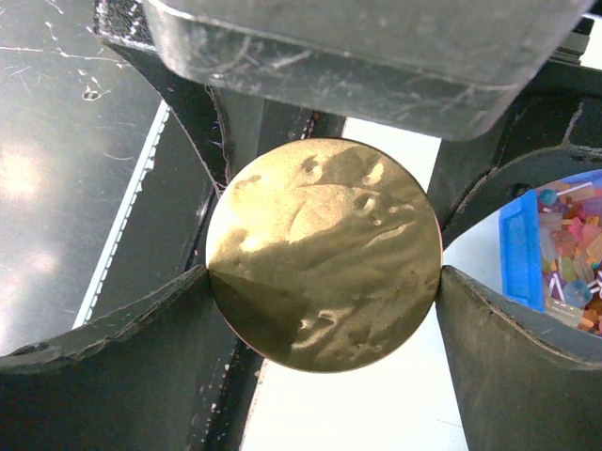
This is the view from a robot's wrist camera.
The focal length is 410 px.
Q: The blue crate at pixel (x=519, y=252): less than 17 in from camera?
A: Yes
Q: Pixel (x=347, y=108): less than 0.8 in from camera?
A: No
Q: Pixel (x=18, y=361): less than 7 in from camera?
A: Yes
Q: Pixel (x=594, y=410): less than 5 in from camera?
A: Yes
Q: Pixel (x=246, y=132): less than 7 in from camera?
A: Yes
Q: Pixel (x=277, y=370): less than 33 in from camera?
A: Yes
